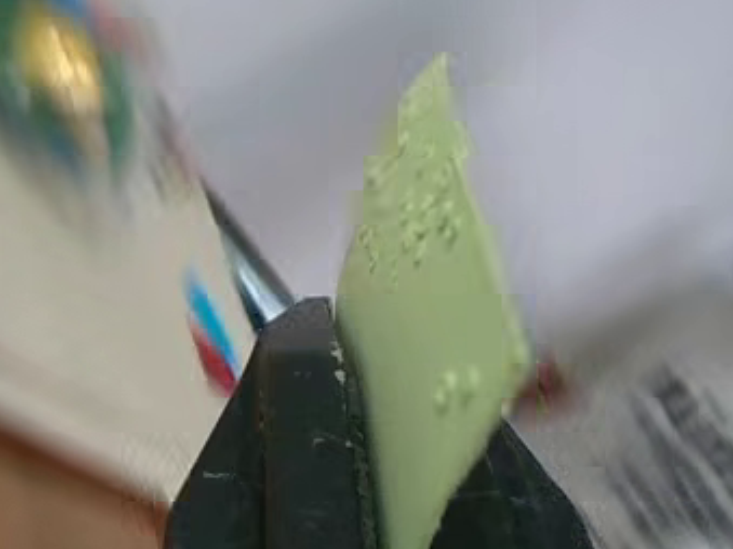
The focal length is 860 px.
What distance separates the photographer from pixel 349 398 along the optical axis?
0.07m

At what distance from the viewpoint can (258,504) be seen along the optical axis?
0.211 ft

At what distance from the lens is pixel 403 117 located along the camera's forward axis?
0.08 m

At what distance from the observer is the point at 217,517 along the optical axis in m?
0.06

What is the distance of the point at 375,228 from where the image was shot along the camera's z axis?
80 millimetres

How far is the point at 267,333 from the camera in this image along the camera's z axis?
79 millimetres

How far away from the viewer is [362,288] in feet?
0.26

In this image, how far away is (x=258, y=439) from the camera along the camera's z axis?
0.07 metres

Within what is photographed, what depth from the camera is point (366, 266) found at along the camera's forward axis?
79 millimetres
